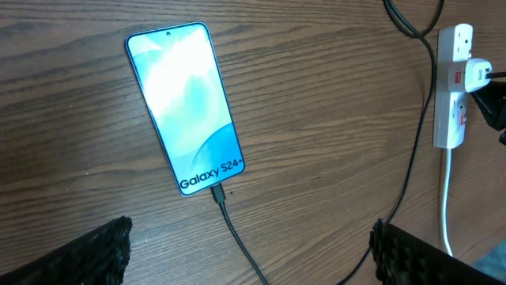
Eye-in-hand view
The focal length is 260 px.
Let me know the depth of the phone at column 171, row 51.
[A] 14 cm [B] 23 cm
Answer: B
Estimate the phone at column 171, row 51's real width, not how big it looks in the image.
[A] 7 cm [B] 31 cm [C] 15 cm
Answer: A
What size is the phone at column 171, row 51 along its longest edge?
[A] 10 cm [B] 16 cm
Answer: B
Distance, the socket at column 455, row 36 to the phone at column 171, row 51?
[A] 91 cm [B] 10 cm [C] 44 cm [D] 21 cm
Answer: C
